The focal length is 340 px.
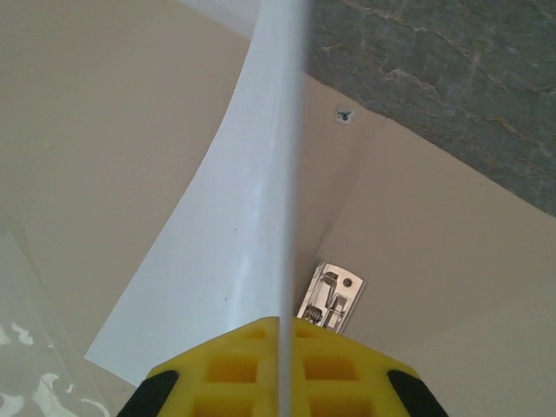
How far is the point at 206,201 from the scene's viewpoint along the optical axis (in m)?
0.213

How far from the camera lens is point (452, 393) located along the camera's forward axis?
0.226 metres

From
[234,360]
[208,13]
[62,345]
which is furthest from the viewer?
[208,13]

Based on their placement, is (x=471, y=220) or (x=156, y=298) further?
(x=471, y=220)

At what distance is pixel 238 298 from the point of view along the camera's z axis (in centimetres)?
21.0

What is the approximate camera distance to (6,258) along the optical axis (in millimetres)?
199

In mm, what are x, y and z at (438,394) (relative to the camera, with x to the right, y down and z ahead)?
(105, 126, 224)

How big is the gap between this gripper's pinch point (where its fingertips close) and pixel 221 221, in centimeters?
12.7

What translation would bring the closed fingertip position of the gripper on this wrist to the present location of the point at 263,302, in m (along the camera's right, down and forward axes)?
(-0.012, 0.025, 0.118)

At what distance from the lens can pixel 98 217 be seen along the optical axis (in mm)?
207

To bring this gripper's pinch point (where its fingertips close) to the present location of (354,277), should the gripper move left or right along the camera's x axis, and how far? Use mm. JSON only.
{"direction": "right", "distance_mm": 47}

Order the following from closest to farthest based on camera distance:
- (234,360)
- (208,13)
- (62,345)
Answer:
(234,360), (62,345), (208,13)

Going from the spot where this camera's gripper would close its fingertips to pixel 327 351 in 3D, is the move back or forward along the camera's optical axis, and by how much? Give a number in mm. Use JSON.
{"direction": "back", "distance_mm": 23}

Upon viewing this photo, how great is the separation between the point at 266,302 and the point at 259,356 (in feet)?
0.476

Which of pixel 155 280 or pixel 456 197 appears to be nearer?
pixel 155 280

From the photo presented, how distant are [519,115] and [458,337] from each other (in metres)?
0.168

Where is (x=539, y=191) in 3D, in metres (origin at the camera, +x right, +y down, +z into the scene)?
(0.189, -0.010, 0.246)

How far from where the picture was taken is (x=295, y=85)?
22.8 centimetres

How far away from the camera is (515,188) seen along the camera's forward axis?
0.800 feet

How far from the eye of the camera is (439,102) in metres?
0.241

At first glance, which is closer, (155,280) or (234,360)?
(234,360)

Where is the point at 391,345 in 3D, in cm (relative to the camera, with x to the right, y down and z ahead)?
(7.2, 9.2, 22.3)

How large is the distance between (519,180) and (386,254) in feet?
0.384

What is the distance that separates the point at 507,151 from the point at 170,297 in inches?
10.02

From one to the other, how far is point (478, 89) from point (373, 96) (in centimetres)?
8.1

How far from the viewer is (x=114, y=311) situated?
204mm

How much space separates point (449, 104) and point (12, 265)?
0.994 ft
